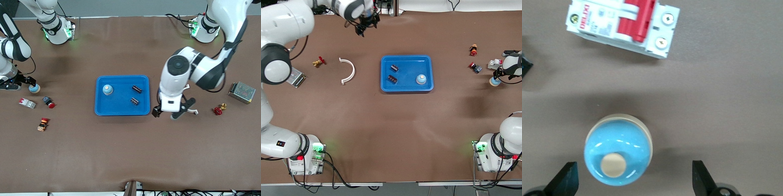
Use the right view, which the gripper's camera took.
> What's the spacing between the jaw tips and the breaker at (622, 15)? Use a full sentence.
The straight-line distance between the gripper tips and the breaker at (622, 15) is 11.7 cm.
